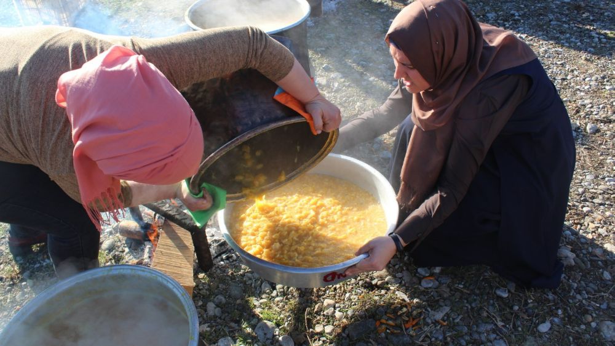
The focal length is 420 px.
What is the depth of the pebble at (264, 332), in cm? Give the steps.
Endpoints: (265, 320), (265, 344)
Real size: about 14.7 cm
Size in the image = 344 - 320 = 24 px
Depth = focal length * real size / size in the image = 420 * 14.7 / 24 = 257.2 cm
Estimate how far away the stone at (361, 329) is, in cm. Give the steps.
Endpoints: (347, 334), (375, 324)
Real size: about 18.7 cm
Size in the image = sqrt((375 - 347)^2 + (334 - 324)^2) = 30 px
Depth = focal length * real size / size in the image = 420 * 18.7 / 30 = 261.8 cm
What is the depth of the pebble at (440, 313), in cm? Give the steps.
Endpoints: (429, 317), (450, 309)
Real size: about 14.2 cm
Size in the image = sqrt((450 - 429)^2 + (317 - 309)^2) = 22 px
Depth = focal length * real size / size in the image = 420 * 14.2 / 22 = 271.1 cm
